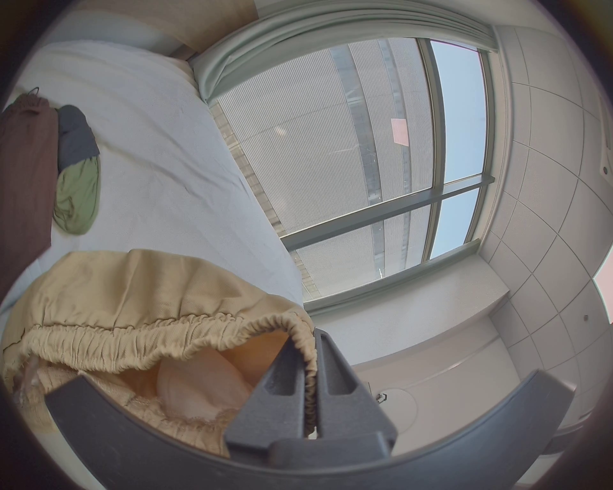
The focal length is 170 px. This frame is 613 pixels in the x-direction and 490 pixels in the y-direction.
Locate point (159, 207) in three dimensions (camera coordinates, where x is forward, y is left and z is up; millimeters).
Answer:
(349, 396, 103)

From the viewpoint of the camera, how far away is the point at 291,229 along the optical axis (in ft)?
5.098

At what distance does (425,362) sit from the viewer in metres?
1.639

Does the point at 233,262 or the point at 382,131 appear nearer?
the point at 233,262

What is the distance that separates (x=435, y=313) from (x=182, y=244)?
2.360 m

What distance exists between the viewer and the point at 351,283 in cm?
202.2

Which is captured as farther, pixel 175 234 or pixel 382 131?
pixel 382 131

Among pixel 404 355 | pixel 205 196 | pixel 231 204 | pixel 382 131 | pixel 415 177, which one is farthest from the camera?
pixel 404 355

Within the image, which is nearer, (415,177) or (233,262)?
(233,262)

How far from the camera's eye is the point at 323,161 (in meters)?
1.189

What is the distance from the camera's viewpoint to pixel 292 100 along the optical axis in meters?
0.880

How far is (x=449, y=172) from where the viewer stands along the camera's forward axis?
51.33 inches

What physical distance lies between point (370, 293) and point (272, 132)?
197.2 centimetres

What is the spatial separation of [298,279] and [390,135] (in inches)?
58.82

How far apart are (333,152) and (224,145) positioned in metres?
0.771

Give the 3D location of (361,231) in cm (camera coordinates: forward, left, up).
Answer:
(154.1, -52.9, 13.4)

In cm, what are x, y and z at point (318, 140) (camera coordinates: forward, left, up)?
(108.1, -9.2, 76.8)

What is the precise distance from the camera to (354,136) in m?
1.080

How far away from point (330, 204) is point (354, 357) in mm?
1672

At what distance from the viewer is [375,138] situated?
1096 mm

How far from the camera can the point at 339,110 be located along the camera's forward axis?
0.948m

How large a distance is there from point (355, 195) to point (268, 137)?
85.7cm

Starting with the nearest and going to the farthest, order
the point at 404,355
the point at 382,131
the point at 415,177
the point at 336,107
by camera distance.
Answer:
the point at 336,107
the point at 382,131
the point at 415,177
the point at 404,355
